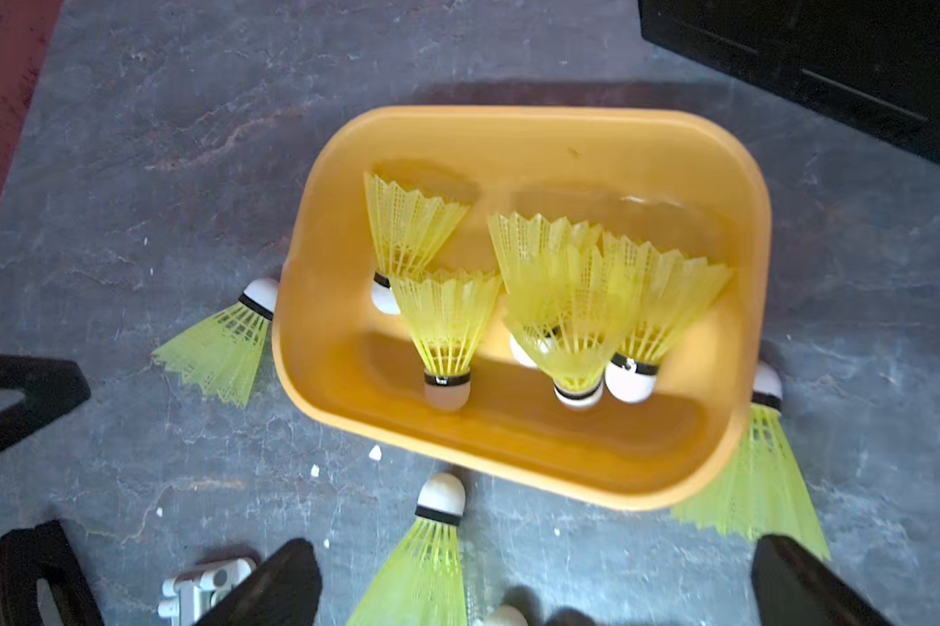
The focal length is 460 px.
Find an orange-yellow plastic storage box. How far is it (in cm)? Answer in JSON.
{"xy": [648, 172], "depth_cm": 24.7}
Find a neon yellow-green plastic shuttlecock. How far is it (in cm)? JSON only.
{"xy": [408, 616], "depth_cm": 22.6}
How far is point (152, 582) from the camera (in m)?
0.336
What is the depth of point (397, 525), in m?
0.288
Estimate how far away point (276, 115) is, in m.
0.375
